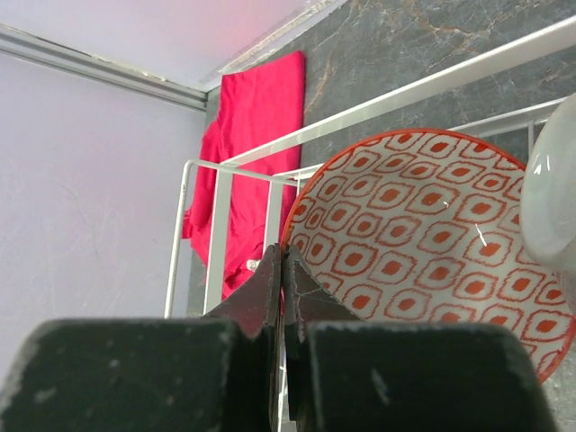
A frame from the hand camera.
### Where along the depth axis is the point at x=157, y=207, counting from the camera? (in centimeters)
66.8

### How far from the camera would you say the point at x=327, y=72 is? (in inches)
14.5

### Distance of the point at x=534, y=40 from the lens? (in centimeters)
11.2

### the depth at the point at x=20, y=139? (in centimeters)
54.5

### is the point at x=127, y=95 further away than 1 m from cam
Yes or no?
no

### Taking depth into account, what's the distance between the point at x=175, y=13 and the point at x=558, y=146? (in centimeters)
46.0

